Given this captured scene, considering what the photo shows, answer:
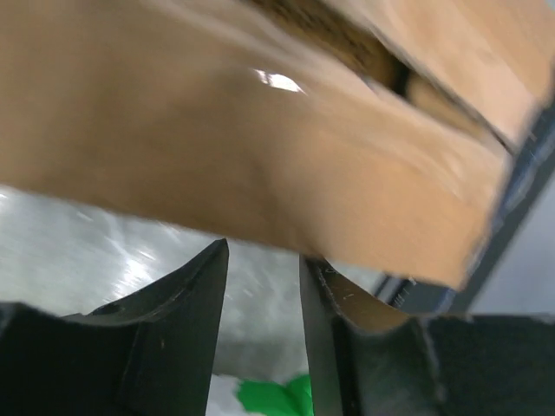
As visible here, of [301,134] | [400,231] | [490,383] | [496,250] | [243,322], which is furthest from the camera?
[496,250]

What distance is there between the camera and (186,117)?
0.078 meters

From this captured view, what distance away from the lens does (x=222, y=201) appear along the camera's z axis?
87 mm

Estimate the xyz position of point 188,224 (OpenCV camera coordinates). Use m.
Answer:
(-0.022, 0.004, 0.085)

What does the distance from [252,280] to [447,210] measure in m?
0.169

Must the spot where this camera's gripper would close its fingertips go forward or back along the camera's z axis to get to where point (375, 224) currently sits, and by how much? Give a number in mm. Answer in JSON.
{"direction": "back", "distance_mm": 38}

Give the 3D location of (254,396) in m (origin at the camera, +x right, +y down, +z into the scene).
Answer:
(-0.015, 0.126, 0.227)

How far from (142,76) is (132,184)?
0.023 meters

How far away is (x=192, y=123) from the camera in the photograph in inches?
3.09

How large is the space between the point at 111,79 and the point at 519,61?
5.15 inches

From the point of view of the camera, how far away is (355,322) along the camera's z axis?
0.221ft

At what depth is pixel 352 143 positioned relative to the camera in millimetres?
98

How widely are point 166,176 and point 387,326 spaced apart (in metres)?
0.058

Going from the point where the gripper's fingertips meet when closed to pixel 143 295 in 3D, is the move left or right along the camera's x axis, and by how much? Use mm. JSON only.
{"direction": "left", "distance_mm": 28}

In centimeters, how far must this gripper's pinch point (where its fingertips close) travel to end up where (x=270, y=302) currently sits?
13.9

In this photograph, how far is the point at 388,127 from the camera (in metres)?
0.102

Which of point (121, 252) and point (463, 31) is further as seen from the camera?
point (121, 252)

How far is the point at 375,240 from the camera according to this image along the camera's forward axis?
114mm

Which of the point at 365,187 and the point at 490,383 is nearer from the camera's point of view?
the point at 490,383

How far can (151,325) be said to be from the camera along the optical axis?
2.47 inches

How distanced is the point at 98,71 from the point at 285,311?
24.9 centimetres

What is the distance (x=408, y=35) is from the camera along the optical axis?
0.095 m

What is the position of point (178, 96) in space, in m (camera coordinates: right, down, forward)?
(-0.022, -0.025, 0.075)

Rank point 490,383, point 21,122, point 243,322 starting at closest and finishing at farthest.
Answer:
point 490,383, point 21,122, point 243,322

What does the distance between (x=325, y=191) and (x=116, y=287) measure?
17.5cm

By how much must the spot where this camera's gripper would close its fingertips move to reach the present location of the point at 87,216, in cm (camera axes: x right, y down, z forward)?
(-10.6, -1.4, 5.0)

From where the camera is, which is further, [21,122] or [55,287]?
[55,287]
